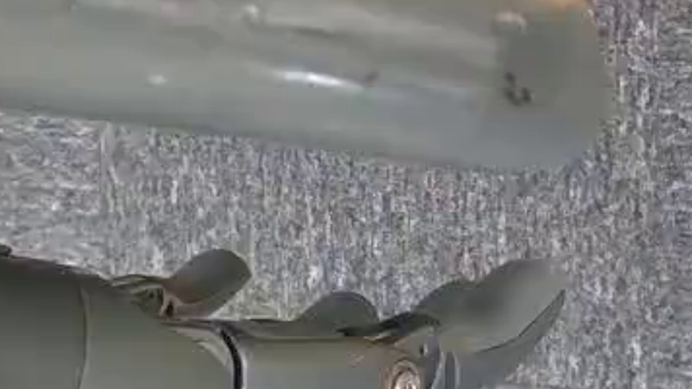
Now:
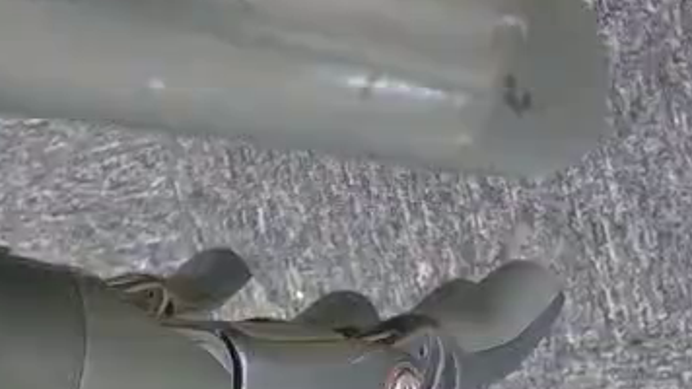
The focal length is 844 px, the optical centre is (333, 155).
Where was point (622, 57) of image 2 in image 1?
hidden
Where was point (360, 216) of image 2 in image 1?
[267, 211]
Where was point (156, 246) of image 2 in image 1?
[70, 192]
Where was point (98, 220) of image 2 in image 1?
[19, 155]
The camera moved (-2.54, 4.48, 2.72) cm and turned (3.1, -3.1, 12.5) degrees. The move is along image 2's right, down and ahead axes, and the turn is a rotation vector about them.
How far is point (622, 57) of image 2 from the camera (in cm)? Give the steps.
Match in image 1: hidden, so can't triangulate
Depth by eye ≈ 62.2 cm
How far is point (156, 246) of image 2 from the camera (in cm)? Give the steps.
Match in image 1: (70, 192)
Lens distortion: small
With the camera's turn undone = (70, 192) rotated by (-3.1, 3.1, -12.5) degrees = (137, 287)
Parallax in y = 287 - 246 = 41 px
Pixels from centre = 287 - 155 = 132 px
Depth = (focal length * move down - pixels from centre * move ahead) / parallax = (844 * 4.48 - 132 * 2.72) / 41 = (3781.12 - 359.04) / 41 = 3422.08 / 41 = 83.5 cm
